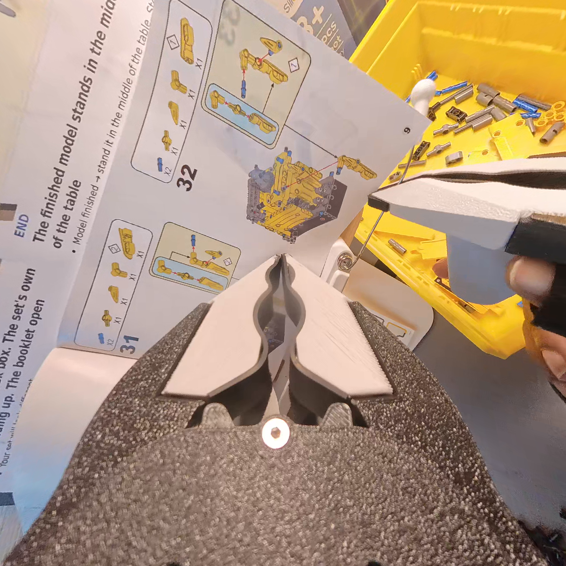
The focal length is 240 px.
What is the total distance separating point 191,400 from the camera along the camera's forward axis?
0.206 feet

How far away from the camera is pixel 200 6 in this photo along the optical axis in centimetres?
9.5

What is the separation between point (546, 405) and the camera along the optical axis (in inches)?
7.84

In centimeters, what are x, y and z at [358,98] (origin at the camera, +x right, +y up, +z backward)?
(3.6, 8.7, -11.2)

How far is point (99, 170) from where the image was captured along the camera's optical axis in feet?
0.354

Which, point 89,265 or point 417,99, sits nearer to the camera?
point 89,265

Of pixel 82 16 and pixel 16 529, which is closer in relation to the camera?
pixel 82 16

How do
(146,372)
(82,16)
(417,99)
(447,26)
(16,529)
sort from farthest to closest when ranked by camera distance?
(447,26)
(417,99)
(16,529)
(82,16)
(146,372)

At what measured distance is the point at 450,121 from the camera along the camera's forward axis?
0.895ft

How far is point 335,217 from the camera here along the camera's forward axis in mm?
140

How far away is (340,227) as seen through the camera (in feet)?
0.476

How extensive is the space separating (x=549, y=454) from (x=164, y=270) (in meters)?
0.324

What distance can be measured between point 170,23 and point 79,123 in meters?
0.056

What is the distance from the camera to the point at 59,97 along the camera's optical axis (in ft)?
0.318

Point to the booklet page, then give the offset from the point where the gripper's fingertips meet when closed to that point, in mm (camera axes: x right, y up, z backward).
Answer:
[245, 137], offset (-19, 57, 35)

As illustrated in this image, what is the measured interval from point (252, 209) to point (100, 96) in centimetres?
7.7

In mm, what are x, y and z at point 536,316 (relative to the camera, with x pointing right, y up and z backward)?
(94, -12, -89)

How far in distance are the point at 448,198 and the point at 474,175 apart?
2.4 cm
